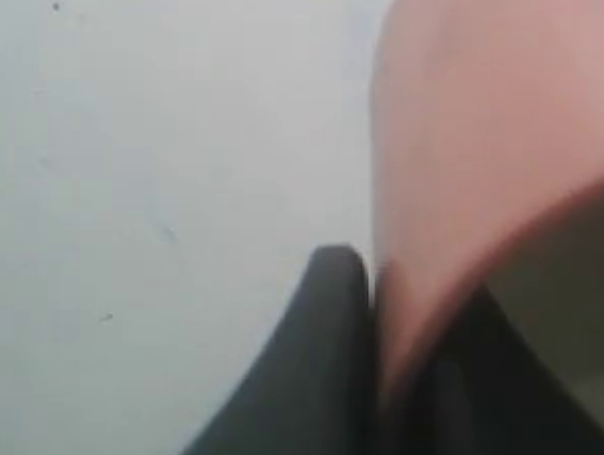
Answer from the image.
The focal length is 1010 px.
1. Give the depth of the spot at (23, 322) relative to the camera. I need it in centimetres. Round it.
25 centimetres
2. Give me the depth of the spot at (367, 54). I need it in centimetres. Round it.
23 centimetres
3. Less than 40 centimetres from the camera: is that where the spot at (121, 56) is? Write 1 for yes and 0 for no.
1
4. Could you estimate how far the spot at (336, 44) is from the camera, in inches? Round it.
9 inches
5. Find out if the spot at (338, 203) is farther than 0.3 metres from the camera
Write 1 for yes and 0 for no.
0
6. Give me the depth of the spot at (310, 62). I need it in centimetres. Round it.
23 centimetres
